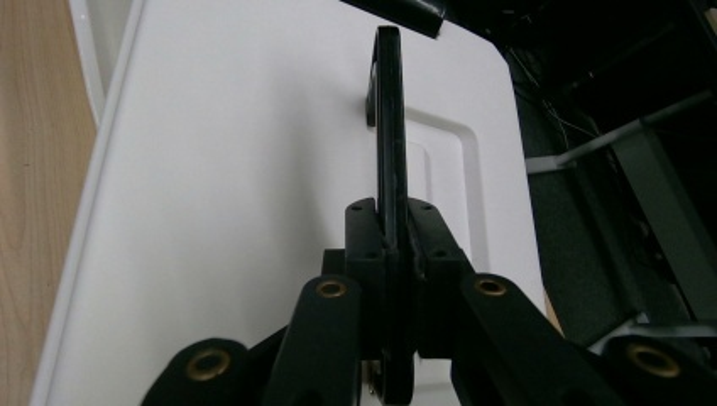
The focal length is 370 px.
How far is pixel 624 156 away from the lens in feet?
4.646

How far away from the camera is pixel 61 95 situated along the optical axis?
11.30 inches

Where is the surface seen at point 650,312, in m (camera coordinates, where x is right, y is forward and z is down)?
(1.321, 1.647, 0.495)

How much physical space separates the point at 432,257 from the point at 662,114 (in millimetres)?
1691

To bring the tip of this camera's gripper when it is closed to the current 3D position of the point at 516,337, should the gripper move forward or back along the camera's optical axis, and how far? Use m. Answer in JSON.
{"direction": "back", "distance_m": 0.054}

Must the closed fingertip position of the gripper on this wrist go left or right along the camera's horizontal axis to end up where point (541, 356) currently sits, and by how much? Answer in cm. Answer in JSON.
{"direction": "right", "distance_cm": 1.9}

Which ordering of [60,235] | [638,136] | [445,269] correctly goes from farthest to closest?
[638,136] > [60,235] > [445,269]

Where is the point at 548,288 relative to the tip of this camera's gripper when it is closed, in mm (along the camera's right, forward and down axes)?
(714, 1273, 318)

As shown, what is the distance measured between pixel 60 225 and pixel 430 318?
0.950 feet

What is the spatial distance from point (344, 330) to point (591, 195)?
1986 mm

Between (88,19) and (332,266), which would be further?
(88,19)

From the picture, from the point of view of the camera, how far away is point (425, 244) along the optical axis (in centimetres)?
8.3

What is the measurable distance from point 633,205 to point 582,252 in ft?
1.581

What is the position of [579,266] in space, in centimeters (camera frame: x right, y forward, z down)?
(91.7, 151.4, 26.4)

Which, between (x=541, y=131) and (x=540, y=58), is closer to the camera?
(x=541, y=131)

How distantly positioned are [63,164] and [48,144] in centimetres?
1.9

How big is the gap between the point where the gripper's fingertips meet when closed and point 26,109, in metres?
0.313

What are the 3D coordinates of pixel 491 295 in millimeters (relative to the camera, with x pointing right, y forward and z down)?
(25, 69, 17)

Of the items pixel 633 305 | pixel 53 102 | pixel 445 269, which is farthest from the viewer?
pixel 633 305

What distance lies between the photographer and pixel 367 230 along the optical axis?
9.3cm

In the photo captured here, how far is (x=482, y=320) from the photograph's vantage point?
0.063 m

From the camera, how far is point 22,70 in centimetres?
28.0

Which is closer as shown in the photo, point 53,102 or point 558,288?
point 53,102

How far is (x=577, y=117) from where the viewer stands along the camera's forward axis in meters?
1.868

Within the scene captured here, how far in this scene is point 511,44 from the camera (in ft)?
5.780

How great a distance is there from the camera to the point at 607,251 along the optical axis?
5.367 feet

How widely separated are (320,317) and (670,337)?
183.7cm
